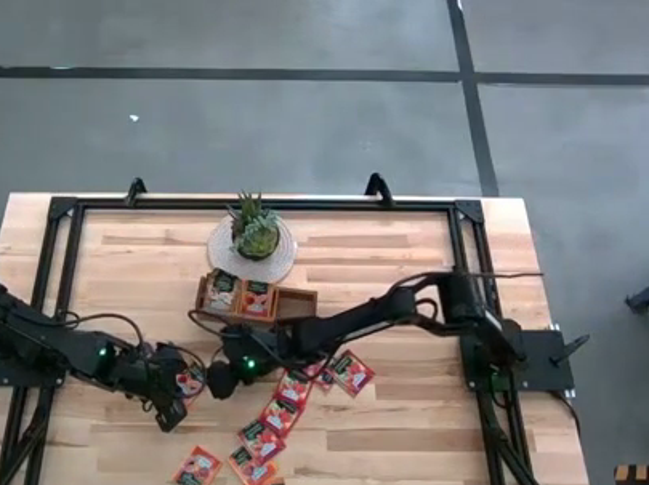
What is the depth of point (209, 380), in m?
0.893
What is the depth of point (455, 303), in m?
0.716
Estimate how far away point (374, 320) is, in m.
0.752
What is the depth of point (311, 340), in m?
0.826
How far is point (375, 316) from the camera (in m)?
0.752
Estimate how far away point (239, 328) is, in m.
0.847
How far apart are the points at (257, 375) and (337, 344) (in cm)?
17.5
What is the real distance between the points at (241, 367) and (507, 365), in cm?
47.7
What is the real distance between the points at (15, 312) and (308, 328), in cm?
44.1
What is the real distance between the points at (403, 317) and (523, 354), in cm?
33.2
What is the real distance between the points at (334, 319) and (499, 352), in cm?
31.9
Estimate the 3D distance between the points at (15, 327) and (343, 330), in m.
0.478
